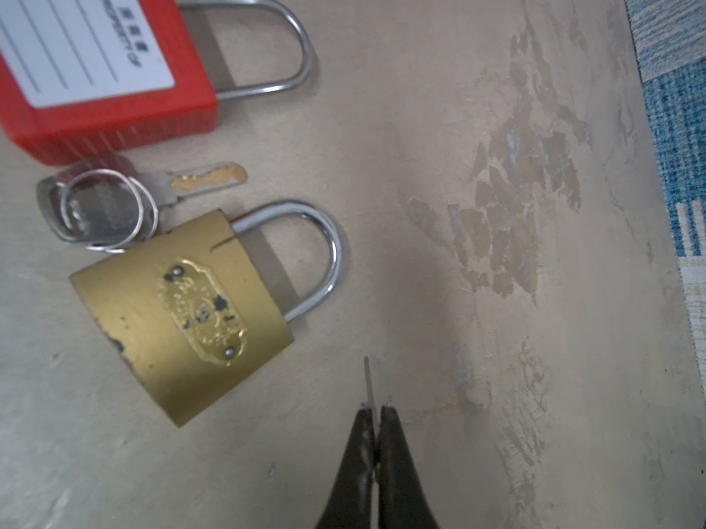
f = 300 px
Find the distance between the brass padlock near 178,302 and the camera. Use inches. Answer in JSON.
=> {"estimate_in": 3.3}
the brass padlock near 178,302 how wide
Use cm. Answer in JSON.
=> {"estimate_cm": 4.6}
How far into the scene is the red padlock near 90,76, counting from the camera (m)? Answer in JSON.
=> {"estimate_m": 0.071}
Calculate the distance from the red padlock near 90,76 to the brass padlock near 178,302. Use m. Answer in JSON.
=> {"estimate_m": 0.055}
